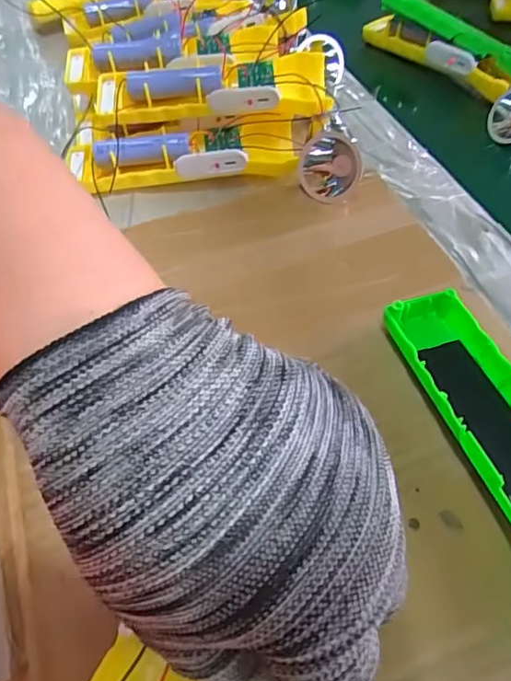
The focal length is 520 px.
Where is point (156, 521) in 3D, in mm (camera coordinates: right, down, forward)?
(-22, 41, 118)

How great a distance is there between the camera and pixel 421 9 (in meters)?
0.434

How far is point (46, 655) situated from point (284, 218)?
0.261 m

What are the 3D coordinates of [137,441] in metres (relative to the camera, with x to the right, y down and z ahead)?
(-0.028, 0.023, 0.122)

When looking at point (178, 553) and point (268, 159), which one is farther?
point (268, 159)

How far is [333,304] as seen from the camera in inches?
11.67

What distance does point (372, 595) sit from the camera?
122mm

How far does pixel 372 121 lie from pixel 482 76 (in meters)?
0.105

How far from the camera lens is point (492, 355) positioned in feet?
0.859

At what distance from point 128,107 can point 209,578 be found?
12.76 inches

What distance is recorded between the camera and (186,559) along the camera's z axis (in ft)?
0.382

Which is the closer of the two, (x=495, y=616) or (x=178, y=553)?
(x=178, y=553)

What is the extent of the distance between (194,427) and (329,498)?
36mm

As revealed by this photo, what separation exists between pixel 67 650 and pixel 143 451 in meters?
0.136

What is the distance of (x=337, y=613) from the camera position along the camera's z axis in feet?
0.387

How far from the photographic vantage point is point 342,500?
0.409 ft

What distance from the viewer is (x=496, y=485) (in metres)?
0.221

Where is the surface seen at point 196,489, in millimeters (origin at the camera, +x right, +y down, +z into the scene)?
(-13, 34, 119)

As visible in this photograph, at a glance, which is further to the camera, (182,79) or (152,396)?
(182,79)

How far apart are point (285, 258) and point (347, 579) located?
22.3 cm

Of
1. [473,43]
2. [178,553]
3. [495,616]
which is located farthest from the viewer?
[473,43]

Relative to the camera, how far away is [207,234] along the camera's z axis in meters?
0.327

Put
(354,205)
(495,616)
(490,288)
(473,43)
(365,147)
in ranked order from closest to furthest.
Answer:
(495,616)
(490,288)
(354,205)
(365,147)
(473,43)
